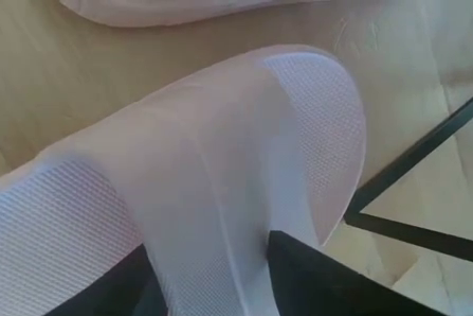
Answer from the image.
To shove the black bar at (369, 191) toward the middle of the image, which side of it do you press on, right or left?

Right.

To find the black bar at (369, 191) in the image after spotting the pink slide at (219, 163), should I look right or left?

Right.

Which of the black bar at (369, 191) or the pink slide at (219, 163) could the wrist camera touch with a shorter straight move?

The pink slide.

